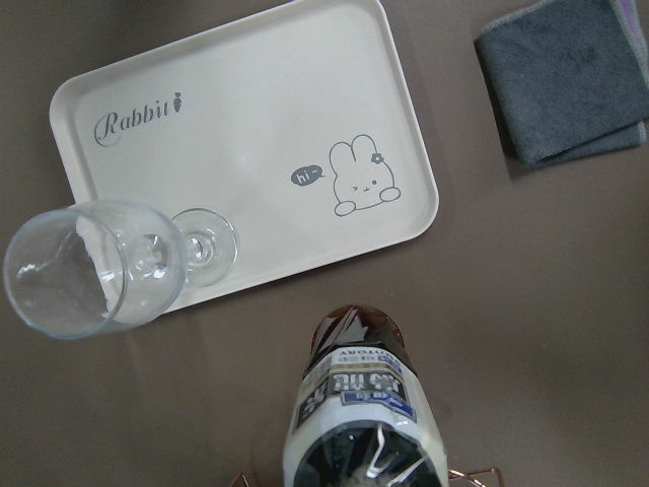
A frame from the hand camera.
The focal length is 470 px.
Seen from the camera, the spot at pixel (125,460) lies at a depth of 441 mm.
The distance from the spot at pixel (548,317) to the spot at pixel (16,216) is 490 mm.
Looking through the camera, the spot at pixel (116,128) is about 422 mm away.
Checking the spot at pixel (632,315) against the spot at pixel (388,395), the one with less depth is the spot at pixel (388,395).
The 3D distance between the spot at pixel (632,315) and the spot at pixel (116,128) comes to 485 mm.
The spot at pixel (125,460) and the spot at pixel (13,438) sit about 111 mm from each other.
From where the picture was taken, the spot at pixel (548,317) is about 411 mm away.
